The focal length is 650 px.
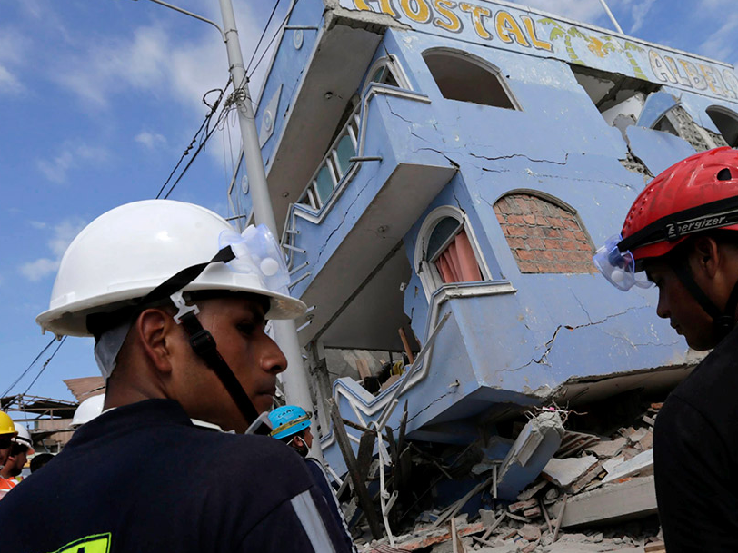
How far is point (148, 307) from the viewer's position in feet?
5.26

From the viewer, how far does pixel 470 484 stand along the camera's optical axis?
966cm

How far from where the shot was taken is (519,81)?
476 inches

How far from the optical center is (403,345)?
12957 mm

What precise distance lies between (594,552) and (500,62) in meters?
8.88

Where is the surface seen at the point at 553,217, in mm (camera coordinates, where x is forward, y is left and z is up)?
(10632, -3110, 998)

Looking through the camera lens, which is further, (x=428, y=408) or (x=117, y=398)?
(x=428, y=408)

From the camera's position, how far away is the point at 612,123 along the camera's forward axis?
45.4 feet

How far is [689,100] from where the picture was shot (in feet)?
47.7

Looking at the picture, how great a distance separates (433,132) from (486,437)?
15.8 ft

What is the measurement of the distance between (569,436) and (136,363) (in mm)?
8544

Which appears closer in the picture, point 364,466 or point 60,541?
point 60,541

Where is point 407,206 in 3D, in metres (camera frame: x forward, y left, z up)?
(10.82, -0.67, 1.16)

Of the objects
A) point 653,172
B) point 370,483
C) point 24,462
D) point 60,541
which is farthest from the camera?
point 653,172

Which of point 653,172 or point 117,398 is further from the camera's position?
point 653,172

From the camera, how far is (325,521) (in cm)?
116

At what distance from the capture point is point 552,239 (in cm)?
1032

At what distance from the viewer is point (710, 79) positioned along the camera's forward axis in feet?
51.4

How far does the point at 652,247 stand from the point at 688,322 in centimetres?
25

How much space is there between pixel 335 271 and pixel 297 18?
4.60 m

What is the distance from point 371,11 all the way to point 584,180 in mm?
4735

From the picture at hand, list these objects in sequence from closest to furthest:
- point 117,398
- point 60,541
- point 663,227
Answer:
point 60,541, point 117,398, point 663,227

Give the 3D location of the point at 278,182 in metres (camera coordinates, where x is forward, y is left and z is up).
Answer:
(14.66, 1.89, 2.04)
